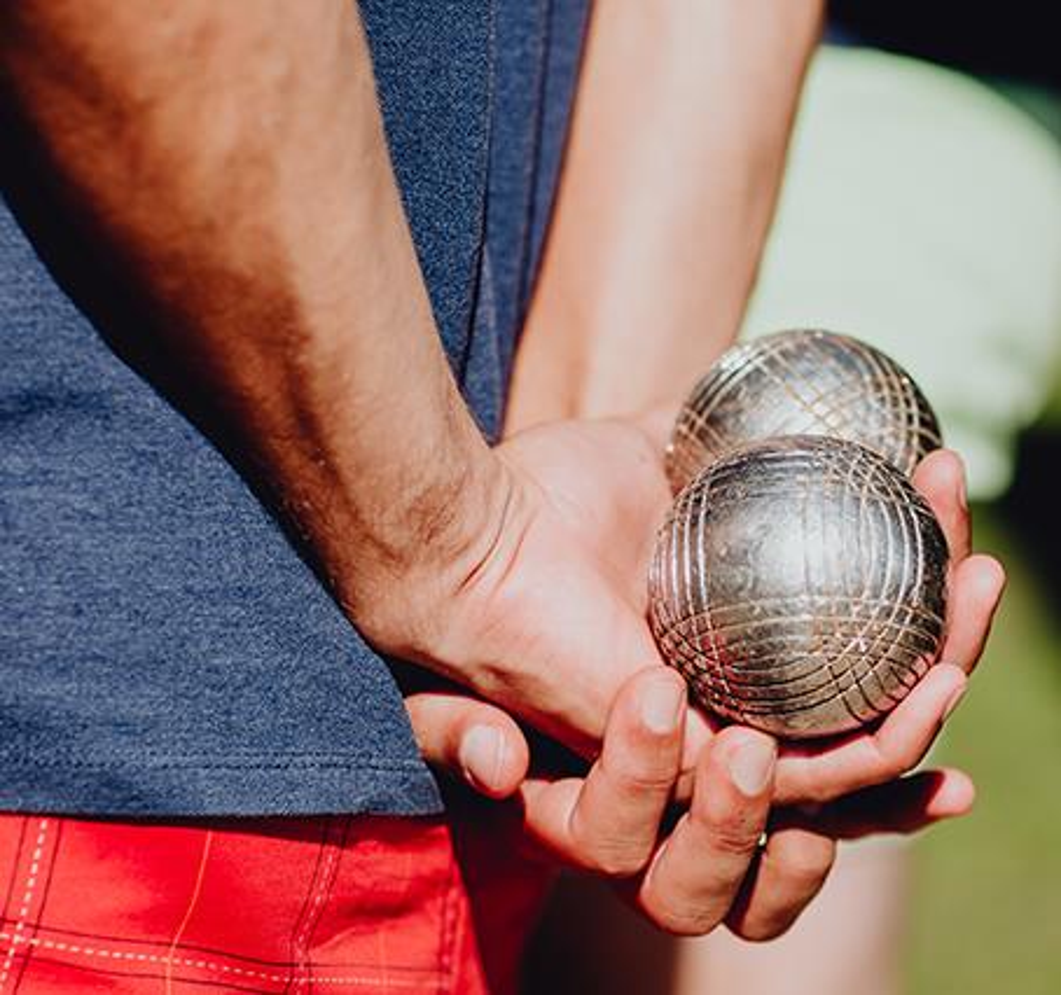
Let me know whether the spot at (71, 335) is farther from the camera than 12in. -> Yes.
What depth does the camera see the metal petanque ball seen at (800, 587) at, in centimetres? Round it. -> Roughly 60cm.
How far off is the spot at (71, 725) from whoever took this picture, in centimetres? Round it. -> Roughly 55cm.
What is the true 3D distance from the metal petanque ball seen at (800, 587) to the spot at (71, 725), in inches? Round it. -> Roughly 7in.
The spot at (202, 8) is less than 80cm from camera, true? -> Yes.
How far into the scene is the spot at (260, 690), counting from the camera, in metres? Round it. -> Roughly 0.57m.
